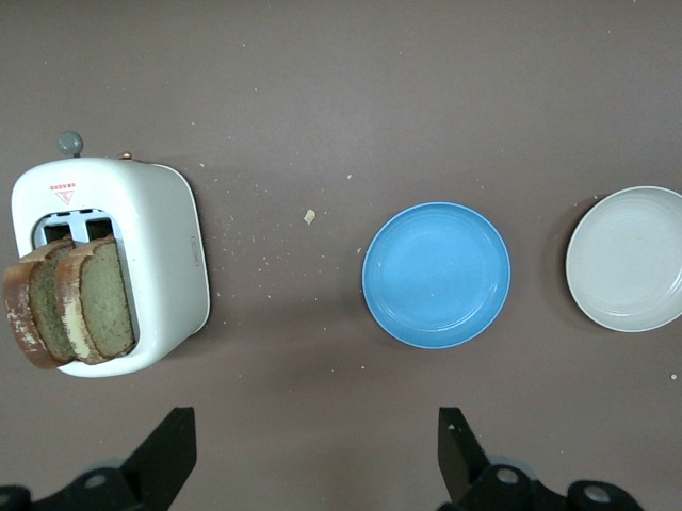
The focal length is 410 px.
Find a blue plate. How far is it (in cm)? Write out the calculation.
Position in the image: (437, 270)
Opposite edges: (362, 275), (509, 275)
Size in the image = 509 − 362 = 147 px
Real size ≈ 19.9 cm
Depth = focal length × real size / size in the image = 410 × 19.9 / 147 = 55.5 cm
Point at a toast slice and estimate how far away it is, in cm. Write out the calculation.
Position in the image: (34, 318)
Opposite edges: (38, 248), (39, 368)
Size in the image = √((39 − 38)² + (368 − 248)²) = 120 px
Real size ≈ 10.6 cm
Depth = focal length × real size / size in the image = 410 × 10.6 / 120 = 36.2 cm
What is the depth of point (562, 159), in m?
0.554
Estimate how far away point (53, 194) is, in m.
0.392
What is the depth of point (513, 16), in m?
0.528
